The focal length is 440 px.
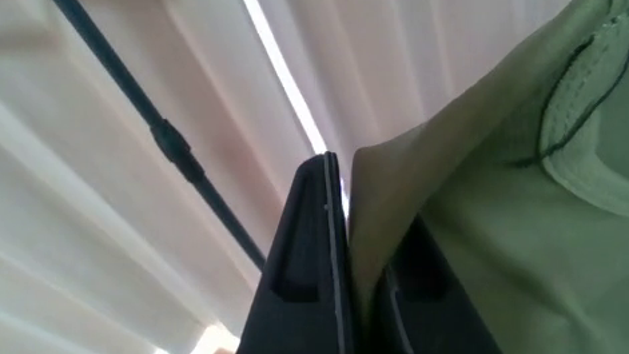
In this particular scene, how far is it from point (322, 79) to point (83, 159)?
421mm

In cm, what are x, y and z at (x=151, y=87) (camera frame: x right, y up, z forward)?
(-25.6, 14.1, 68.7)

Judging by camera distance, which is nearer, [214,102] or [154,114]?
[154,114]

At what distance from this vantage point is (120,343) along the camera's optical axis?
1.159 meters

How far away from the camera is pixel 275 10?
2.014 ft

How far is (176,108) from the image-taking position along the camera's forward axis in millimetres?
728

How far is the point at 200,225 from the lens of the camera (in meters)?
0.957

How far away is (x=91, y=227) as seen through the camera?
0.879 metres

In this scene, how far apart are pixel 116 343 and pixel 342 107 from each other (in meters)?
0.899

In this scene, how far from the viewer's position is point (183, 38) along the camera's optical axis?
683 millimetres

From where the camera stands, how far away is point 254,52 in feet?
2.170

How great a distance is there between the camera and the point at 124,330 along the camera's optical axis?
1115 mm

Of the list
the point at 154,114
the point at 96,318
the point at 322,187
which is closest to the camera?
the point at 322,187

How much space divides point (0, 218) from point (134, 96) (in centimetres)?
49.4

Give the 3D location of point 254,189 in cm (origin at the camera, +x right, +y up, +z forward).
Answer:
(-12.5, -2.4, 90.5)

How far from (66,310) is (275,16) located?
84.2 centimetres

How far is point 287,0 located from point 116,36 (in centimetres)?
24.9

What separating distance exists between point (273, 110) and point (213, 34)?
0.155m

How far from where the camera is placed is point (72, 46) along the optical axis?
0.648 metres

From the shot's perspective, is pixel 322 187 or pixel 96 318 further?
pixel 96 318

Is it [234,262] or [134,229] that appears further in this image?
[234,262]

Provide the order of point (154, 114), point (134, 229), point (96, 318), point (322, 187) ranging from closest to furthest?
point (322, 187) < point (154, 114) < point (134, 229) < point (96, 318)

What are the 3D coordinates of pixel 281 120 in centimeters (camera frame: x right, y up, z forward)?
(-5.9, 9.7, 75.9)
